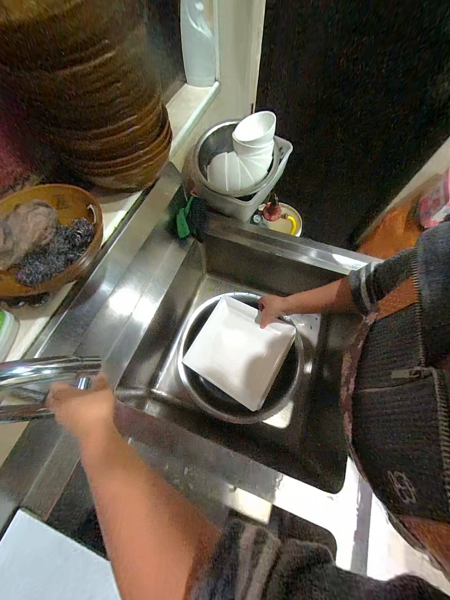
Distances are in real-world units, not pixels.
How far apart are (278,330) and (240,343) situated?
115 mm

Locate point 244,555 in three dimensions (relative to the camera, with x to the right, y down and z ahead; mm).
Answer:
(14, 174, 141)

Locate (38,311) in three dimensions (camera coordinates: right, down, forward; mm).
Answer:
(-344, 20, 382)

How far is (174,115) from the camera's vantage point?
30.52 inches

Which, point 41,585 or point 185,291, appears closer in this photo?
point 41,585

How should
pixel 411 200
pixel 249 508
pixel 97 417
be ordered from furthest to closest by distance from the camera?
1. pixel 411 200
2. pixel 249 508
3. pixel 97 417

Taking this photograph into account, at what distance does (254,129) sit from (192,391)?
2.542ft

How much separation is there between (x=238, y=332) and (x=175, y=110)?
82.4 cm

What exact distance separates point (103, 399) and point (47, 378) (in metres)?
0.12

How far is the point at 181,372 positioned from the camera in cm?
61.4

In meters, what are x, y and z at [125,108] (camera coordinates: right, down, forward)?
(-0.167, -0.321, 0.346)

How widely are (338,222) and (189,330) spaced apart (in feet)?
3.61

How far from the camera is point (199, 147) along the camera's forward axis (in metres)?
0.65

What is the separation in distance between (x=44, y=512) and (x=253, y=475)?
1.299 feet

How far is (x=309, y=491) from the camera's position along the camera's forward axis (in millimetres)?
397

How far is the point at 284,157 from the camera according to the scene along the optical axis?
0.66 m

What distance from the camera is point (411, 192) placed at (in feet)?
3.31

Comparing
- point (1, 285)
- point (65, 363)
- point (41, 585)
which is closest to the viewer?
point (65, 363)

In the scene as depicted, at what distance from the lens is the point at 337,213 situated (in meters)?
1.15

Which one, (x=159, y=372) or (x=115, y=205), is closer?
(x=115, y=205)

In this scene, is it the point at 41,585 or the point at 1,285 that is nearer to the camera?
the point at 1,285

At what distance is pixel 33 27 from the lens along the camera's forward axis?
0.24 m

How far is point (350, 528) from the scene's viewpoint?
1.220ft
